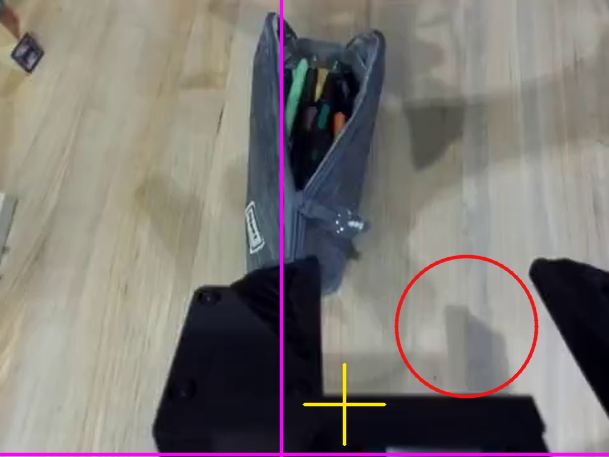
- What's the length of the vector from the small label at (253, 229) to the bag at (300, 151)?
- 7.5 centimetres
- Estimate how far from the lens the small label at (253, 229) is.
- 35.8 centimetres
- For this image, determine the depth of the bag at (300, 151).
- 37.8 centimetres
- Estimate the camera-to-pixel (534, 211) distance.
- 39.0 centimetres
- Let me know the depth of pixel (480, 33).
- 45.3 centimetres
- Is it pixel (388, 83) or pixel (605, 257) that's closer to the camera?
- pixel (605, 257)
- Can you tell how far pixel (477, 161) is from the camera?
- 40.9 centimetres
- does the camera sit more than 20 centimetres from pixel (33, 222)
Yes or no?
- yes
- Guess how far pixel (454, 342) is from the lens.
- 36.1 centimetres
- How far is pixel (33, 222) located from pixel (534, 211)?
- 44.2 centimetres
